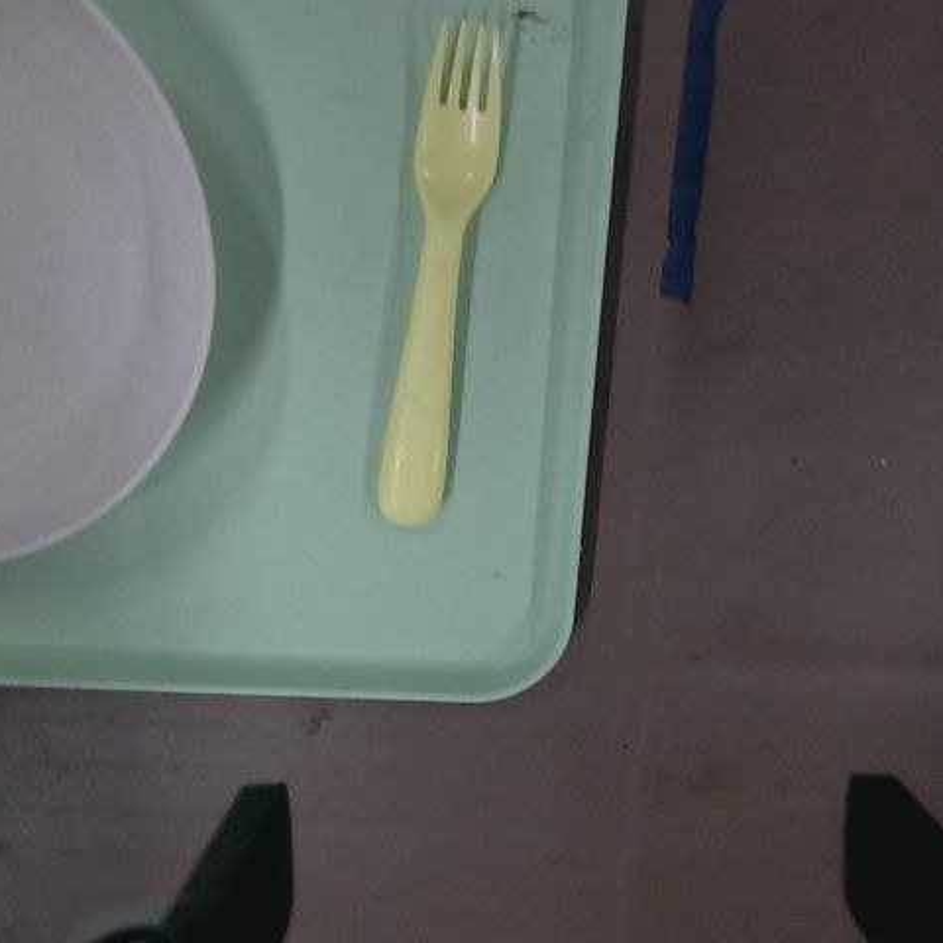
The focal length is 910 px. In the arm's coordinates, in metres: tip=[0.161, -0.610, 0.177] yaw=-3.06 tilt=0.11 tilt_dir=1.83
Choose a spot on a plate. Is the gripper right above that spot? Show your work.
Plate: pixel (38, 297)
Spot straight below the gripper: (523, 542)
Error right in the picture ≈ -0.154 m
Error up in the picture ≈ 0.088 m
Picture right, in the arm's axes = (cos(yaw), sin(yaw)) = (cos(-3.06), sin(-3.06)) = (-0.997, -0.082)
Picture up, in the arm's axes = (-sin(yaw), cos(yaw)) = (0.082, -0.997)
Move = error right × picture right + error up × picture up = -0.154 × (-0.997, -0.082) + 0.088 × (0.082, -0.997) = (0.161, -0.075) m
Target = tip + move = (0.161, -0.610) + (0.161, -0.075) = (0.322, -0.685) m
Distance to move = √(0.161² + (-0.075)²) = 0.178 m
Lined up (within 0.02 m)? 0.178 ≥ 0.02, so no
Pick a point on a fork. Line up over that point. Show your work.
Fork: pixel (443, 297)
Spot straight below the gripper: (523, 542)
Error right in the picture ≈ -0.025 m
Error up in the picture ≈ 0.084 m
Picture right, in the arm's axes = (cos(yaw), sin(yaw)) = (cos(-3.06), sin(-3.06)) = (-0.997, -0.082)
Picture up, in the arm's axes = (-sin(yaw), cos(yaw)) = (0.082, -0.997)
Move = error right × picture right + error up × picture up = -0.025 × (-0.997, -0.082) + 0.084 × (0.082, -0.997) = (0.032, -0.082) m
Target = tip + move = (0.161, -0.610) + (0.032, -0.082) = (0.193, -0.692) m
Distance to move = √(0.032² + (-0.082)²) = 0.088 m
Already lined up (within 0.02 m)? 0.088 ≥ 0.02, so no
